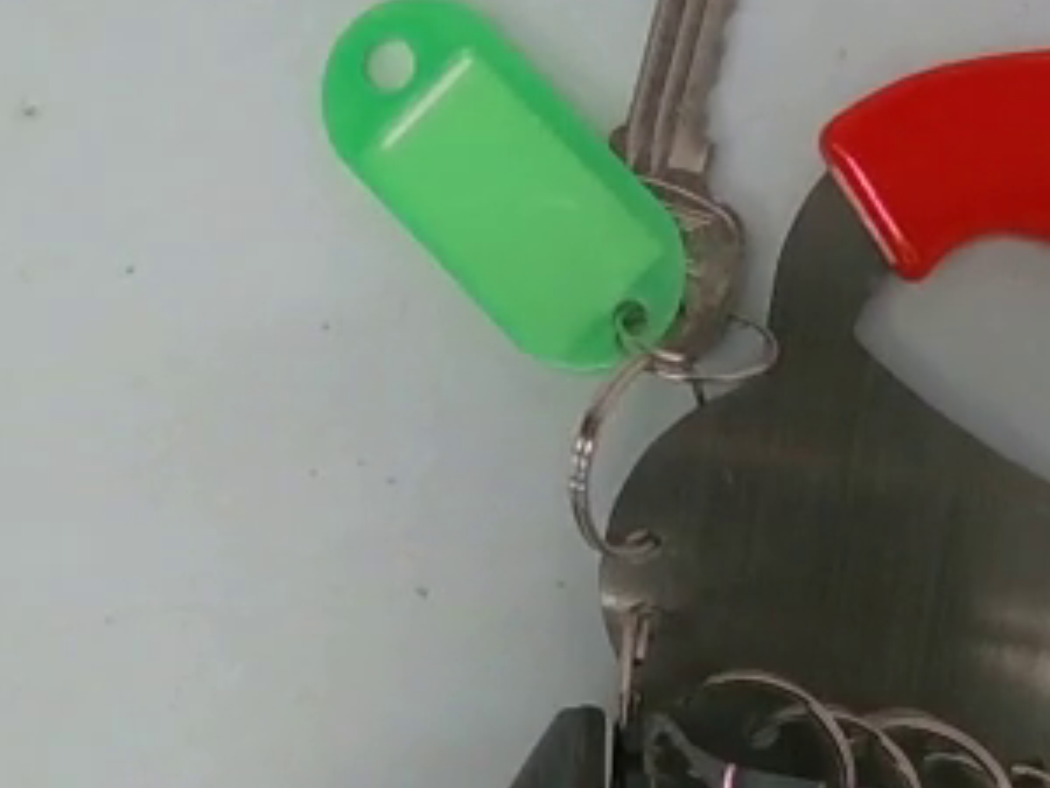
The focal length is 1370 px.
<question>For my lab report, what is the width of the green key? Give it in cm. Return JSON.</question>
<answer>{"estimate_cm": 2.1}</answer>
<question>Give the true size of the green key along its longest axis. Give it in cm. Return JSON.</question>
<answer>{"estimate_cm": 4.8}</answer>
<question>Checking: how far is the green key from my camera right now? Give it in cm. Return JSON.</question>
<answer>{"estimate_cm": 14.4}</answer>
